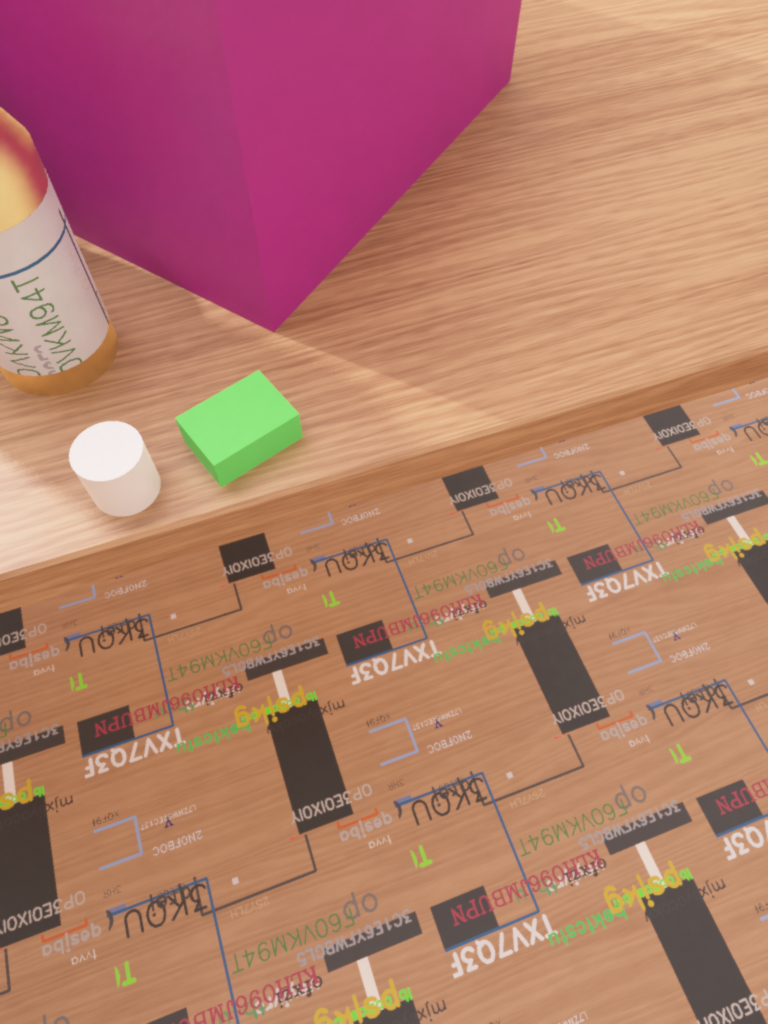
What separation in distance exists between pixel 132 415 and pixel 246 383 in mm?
59

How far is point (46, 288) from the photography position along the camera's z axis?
31.3 centimetres

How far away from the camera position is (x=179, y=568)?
3.872 ft

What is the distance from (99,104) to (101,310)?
86 millimetres

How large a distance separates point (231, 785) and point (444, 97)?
88.0 centimetres

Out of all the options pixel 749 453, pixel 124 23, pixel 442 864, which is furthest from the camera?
pixel 749 453

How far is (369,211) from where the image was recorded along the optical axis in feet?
1.340

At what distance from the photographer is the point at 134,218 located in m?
0.371

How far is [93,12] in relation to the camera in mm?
281

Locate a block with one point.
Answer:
(240, 427)

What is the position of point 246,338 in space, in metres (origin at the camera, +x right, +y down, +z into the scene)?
(-0.069, -0.087, 0.379)

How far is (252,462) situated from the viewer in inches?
13.24

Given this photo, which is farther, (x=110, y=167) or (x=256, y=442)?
(x=110, y=167)

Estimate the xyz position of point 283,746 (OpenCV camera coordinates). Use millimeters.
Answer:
(-139, 325, 1044)

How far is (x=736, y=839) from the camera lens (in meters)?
0.984

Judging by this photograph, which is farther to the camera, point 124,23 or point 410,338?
point 410,338

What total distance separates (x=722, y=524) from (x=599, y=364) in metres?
0.963

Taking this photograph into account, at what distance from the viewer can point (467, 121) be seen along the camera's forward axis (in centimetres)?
46.4
